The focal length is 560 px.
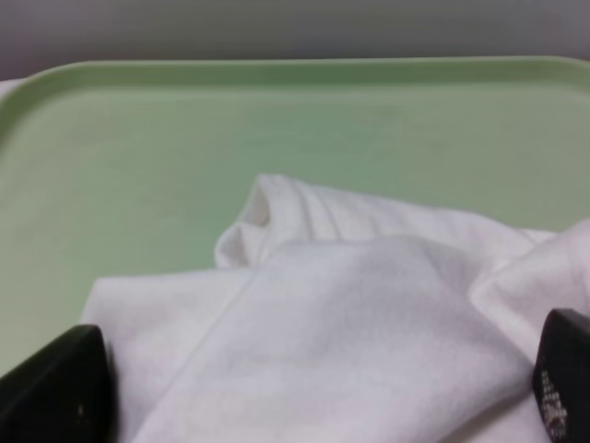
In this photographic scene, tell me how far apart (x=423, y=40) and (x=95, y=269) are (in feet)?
0.64

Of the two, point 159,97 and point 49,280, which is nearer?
point 49,280

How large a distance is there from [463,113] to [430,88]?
0.074ft

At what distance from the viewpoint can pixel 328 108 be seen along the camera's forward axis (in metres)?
0.25

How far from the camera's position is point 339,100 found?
0.822 ft

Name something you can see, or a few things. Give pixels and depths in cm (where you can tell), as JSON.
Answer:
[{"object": "tray", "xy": [185, 157], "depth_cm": 22.2}, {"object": "white short sleeve", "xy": [350, 315]}]

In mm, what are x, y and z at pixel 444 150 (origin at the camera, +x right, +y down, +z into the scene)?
(60, -27, 224)

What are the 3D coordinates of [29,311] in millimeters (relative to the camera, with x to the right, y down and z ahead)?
(-79, 28, 170)

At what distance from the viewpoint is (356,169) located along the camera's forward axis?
216mm

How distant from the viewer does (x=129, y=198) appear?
205mm

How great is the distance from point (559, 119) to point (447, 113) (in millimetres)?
47

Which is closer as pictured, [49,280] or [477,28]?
[49,280]

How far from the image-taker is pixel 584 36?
277 millimetres

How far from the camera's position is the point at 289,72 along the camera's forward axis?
256 millimetres

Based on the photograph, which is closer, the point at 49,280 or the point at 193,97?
the point at 49,280

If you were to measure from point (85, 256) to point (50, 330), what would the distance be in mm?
29

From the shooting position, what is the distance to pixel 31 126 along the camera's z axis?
23.6 centimetres

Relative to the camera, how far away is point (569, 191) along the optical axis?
20.8 centimetres
